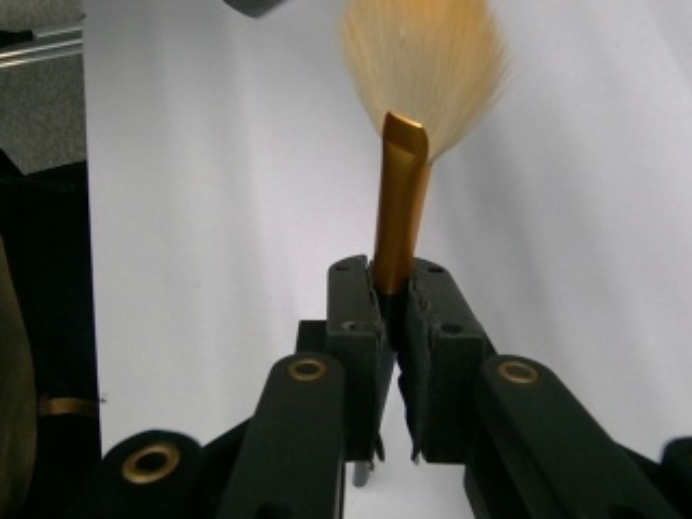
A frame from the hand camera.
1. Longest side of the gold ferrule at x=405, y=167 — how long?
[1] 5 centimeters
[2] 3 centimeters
2
